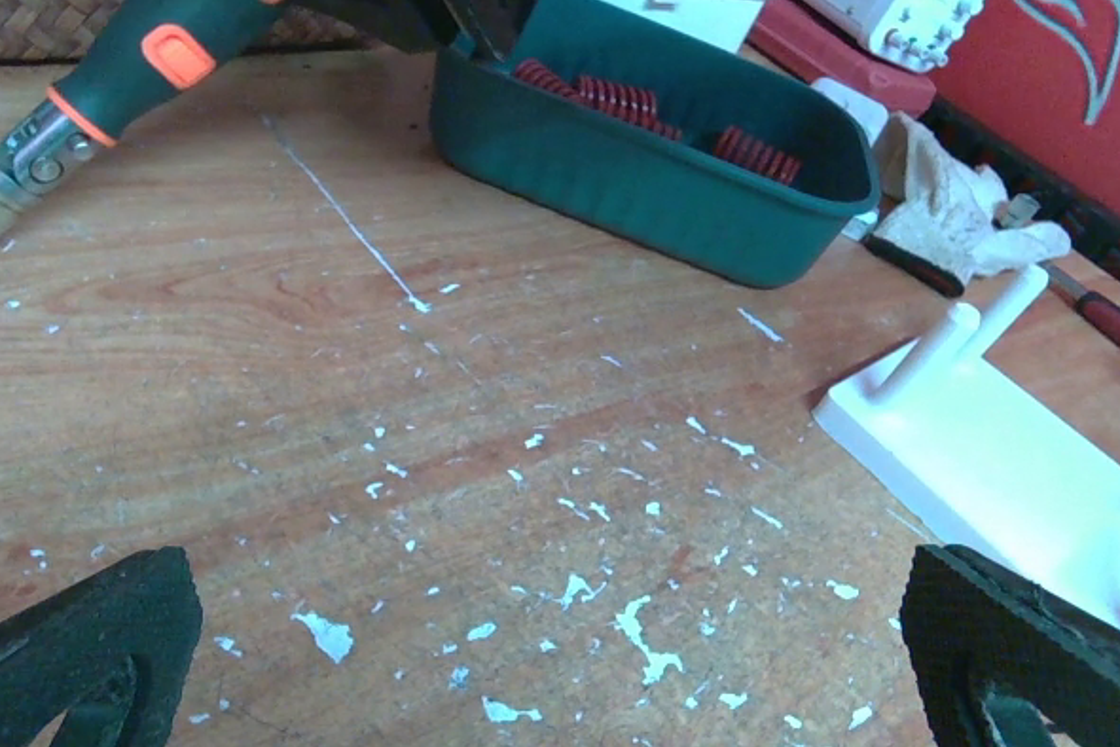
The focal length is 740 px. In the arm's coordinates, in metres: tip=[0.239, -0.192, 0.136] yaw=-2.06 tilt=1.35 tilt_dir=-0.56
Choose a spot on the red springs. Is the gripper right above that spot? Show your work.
Red springs: pixel (616, 99)
Where the gripper would land: below the image
Gap right in the image ≈ 0.065 m
Gap up in the image ≈ 0.386 m
Image right, in the arm's axes = (cos(yaw), sin(yaw)) = (cos(-2.06), sin(-2.06)) = (-0.470, -0.883)
Image up, in the arm's axes = (-sin(yaw), cos(yaw)) = (0.883, -0.470)
Move = gap right × image right + gap up × image up = 0.065 × (-0.470, -0.883) + 0.386 × (0.883, -0.470) = (0.310, -0.239) m
New position = tip + move = (0.239, -0.192) + (0.310, -0.239) = (0.549, -0.431) m
Distance to move = √(0.310² + (-0.239)²) = 0.391 m
Lined up (within 0.02 m)? 0.391 ≥ 0.02, so no
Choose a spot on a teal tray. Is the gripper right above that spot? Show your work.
Teal tray: pixel (683, 194)
Where the gripper would land: below the image
Gap right in the image ≈ 0.087 m
Gap up in the image ≈ 0.264 m
Image right, in the arm's axes = (cos(yaw), sin(yaw)) = (cos(-2.06), sin(-2.06)) = (-0.470, -0.883)
Image up, in the arm's axes = (-sin(yaw), cos(yaw)) = (0.883, -0.470)
Move = gap right × image right + gap up × image up = 0.087 × (-0.470, -0.883) + 0.264 × (0.883, -0.470) = (0.192, -0.201) m
New position = tip + move = (0.239, -0.192) + (0.192, -0.201) = (0.431, -0.393) m
Distance to move = √(0.192² + (-0.201)²) = 0.278 m
Lined up (within 0.02 m)? 0.278 ≥ 0.02, so no
